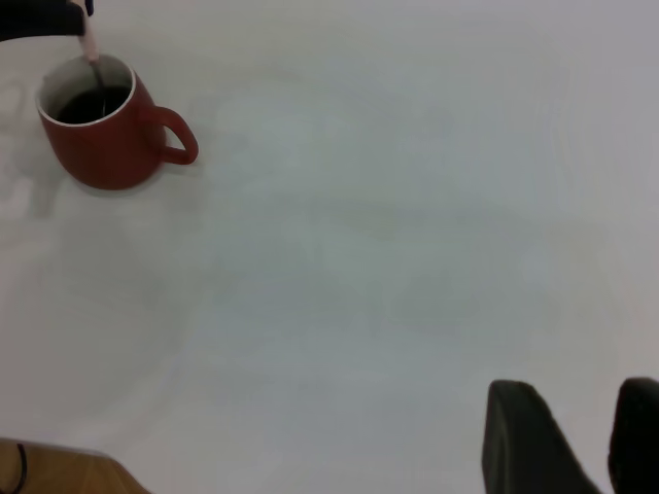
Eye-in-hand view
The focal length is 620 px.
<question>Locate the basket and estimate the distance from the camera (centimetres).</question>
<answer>I don't see the basket anywhere in the frame.</answer>
<question>Let me check the distance from point (270, 366) to point (81, 311). No need to be exact.</question>
<answer>16 cm</answer>
